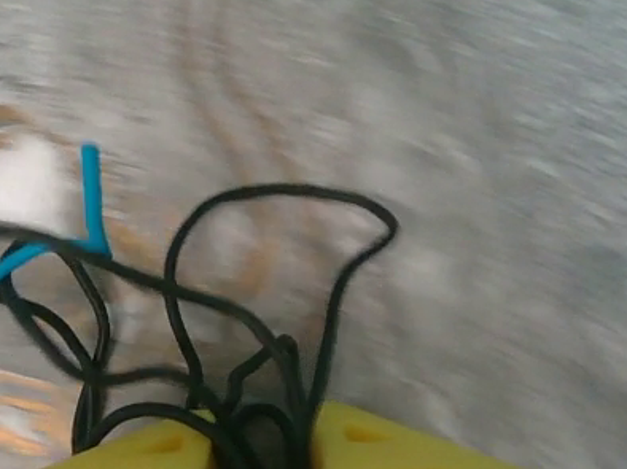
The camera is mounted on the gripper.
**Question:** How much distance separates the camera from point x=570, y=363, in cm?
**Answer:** 10.5 centimeters

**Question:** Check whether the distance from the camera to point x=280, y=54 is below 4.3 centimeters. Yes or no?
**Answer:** No

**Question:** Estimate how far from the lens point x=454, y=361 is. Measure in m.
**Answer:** 0.103 meters

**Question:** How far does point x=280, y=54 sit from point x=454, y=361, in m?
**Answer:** 0.059 meters

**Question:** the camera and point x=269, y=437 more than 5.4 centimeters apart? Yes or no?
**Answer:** Yes

